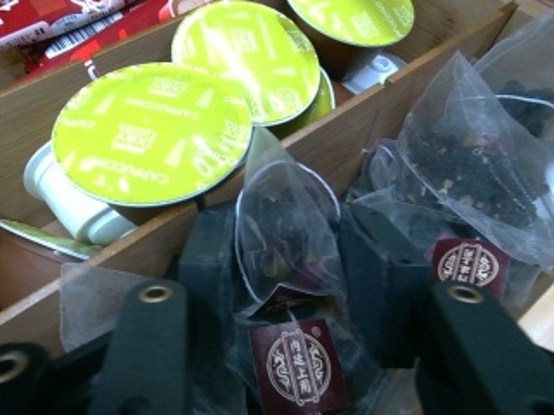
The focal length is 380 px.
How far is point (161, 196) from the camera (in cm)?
8.9
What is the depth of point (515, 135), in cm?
10.7
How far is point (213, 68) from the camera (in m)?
0.126
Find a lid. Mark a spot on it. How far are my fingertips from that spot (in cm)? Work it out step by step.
Where the fingertips would meet: at (283, 229), depth ~ 11.2 cm
Lid: at (153, 125), depth ~ 10.0 cm
Ahead = object depth - fingertip depth = 10.0 - 11.2 = -1.2 cm
Right of the fingertips ~ -3.5 cm
Down from the fingertips ~ -2.8 cm
Straight-line distance = sqrt(ahead**2 + right**2 + down**2) = sqrt((-1.2)**2 + (-3.5)**2 + (-2.8)**2) = 4.6 cm
